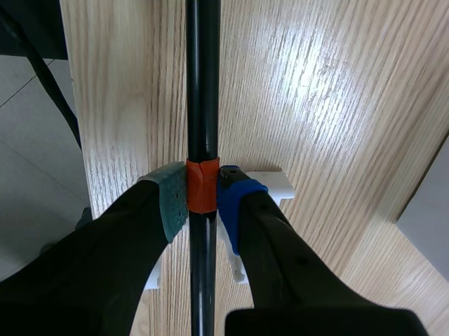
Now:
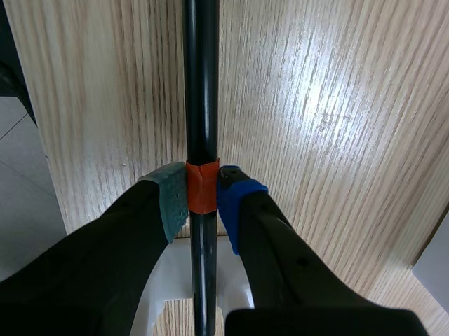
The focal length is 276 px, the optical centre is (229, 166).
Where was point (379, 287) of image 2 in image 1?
[367, 240]
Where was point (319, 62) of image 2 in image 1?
[325, 7]
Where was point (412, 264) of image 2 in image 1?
[397, 218]
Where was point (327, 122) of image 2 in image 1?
[328, 67]
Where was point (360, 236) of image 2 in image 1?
[352, 186]
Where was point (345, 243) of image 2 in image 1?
[338, 192]
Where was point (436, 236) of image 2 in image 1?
[420, 189]
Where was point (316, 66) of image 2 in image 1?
[321, 10]
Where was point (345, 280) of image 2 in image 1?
[336, 231]
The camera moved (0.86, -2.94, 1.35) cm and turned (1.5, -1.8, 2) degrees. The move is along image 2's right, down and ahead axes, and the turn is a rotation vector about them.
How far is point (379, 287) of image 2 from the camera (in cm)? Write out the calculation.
Match in image 1: (367, 240)
Lens distortion: small
Without the rotation = (367, 240) rotated by (-1.5, 1.8, -2) degrees = (382, 244)
Disparity in y = 244 − 287 = -43 px
Pixels from centre = 244 − 166 = 78 px
Depth = (focal length × move down − pixels from centre × move ahead) ÷ disparity = (276 × (-2.94) − 78 × 1.35) ÷ (-43) = (-811.44 − 105.3) ÷ (-43) = -916.74 ÷ (-43) = 21.3 cm
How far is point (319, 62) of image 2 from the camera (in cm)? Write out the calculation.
Match in image 1: (325, 7)
Lens distortion: small
Without the rotation = (325, 7) rotated by (-1.5, 1.8, -2) degrees = (328, 11)
Disparity in y = 11 − 62 = -51 px
Pixels from centre = 11 − 166 = -155 px
Depth = (focal length × move down − pixels from centre × move ahead) ÷ disparity = (276 × (-2.94) − (-155) × 1.35) ÷ (-51) = (-811.44 − (-209.25)) ÷ (-51) = -602.19 ÷ (-51) = 11.8 cm
